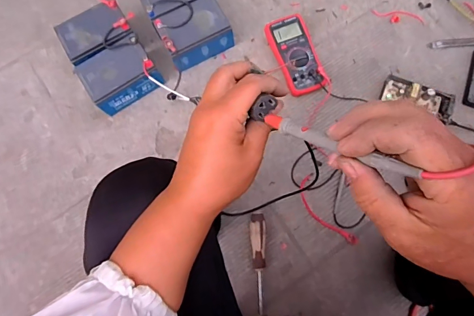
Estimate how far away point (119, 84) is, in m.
0.78
